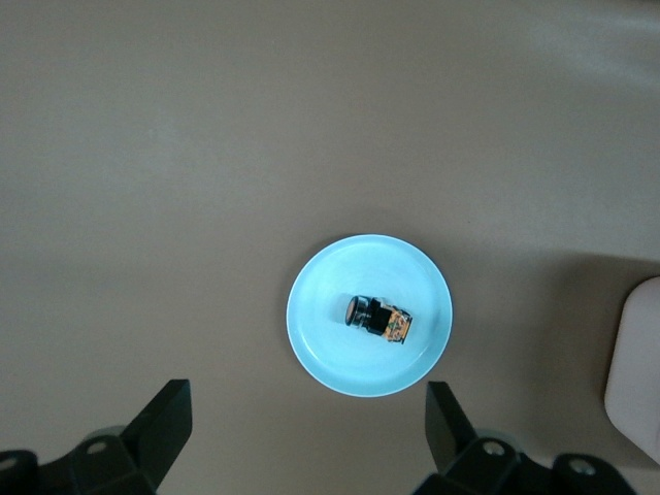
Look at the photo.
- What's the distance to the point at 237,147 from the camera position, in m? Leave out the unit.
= 0.439
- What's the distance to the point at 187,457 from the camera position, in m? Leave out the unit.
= 0.472
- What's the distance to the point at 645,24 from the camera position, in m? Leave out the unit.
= 0.443
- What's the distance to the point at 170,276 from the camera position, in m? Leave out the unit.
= 0.450
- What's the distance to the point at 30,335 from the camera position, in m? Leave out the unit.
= 0.449
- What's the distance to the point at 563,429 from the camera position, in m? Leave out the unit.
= 0.488
